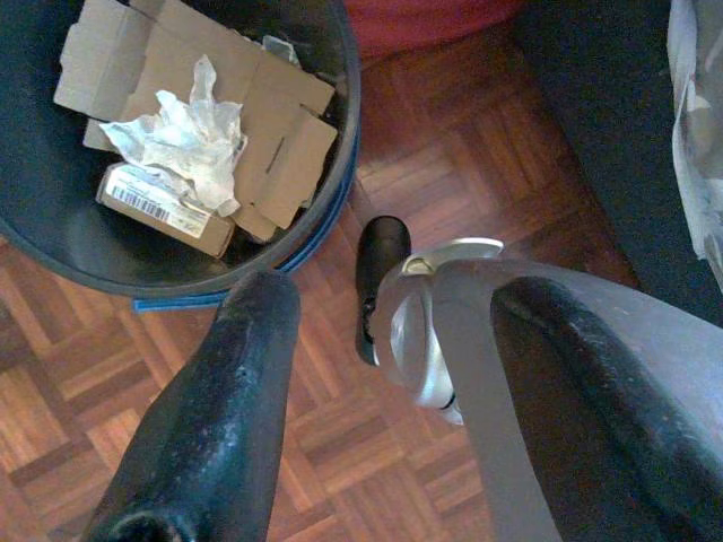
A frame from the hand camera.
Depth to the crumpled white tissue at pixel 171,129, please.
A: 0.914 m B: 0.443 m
B

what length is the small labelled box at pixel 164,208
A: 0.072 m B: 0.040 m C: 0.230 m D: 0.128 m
D

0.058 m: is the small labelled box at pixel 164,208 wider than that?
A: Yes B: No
B

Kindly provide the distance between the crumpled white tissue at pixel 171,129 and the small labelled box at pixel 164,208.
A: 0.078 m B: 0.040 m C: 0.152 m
A

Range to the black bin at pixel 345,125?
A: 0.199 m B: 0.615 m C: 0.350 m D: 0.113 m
C

